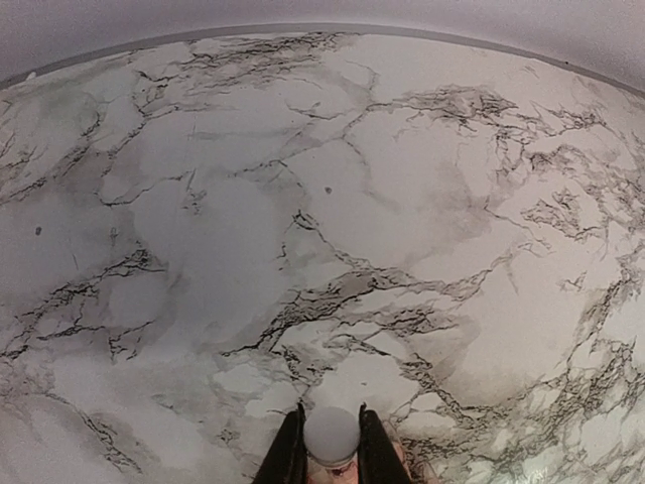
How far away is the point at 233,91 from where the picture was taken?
195 millimetres

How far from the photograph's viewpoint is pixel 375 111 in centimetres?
20.7

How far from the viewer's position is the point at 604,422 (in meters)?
0.178

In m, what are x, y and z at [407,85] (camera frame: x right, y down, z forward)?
(0.056, -0.115, 0.218)

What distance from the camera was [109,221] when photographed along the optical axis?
6.42 inches

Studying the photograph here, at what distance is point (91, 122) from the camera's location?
0.175 m

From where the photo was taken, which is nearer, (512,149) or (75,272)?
(75,272)

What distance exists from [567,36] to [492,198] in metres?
0.261

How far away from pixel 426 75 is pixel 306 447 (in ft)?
0.806

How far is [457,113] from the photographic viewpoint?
21.9cm

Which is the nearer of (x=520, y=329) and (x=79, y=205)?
(x=79, y=205)

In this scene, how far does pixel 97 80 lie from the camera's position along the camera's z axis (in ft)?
0.601

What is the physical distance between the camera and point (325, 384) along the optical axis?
0.529ft

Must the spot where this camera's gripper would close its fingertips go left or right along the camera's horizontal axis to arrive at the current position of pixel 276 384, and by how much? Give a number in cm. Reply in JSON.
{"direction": "left", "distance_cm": 2.7}

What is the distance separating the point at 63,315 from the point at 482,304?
9.43 inches

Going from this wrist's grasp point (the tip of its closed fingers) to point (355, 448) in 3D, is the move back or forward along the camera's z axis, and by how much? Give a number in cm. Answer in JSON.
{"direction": "back", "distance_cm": 2.2}

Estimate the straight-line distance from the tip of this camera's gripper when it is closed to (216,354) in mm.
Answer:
85

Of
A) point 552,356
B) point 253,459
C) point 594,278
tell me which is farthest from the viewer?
point 594,278

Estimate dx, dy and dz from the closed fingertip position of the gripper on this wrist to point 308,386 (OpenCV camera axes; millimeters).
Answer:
(-11, 15, 67)

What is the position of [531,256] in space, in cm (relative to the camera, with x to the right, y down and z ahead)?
(13.5, 0.5, 19.9)

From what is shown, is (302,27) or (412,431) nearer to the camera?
(412,431)

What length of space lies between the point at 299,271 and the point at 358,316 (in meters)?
0.038

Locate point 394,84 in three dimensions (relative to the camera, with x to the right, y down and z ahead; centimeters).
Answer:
(4.6, -11.5, 21.6)

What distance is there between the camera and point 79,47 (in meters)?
0.193

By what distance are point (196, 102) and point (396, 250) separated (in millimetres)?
152

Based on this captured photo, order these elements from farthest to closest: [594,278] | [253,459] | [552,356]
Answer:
[594,278] → [552,356] → [253,459]

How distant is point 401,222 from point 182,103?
6.04 inches
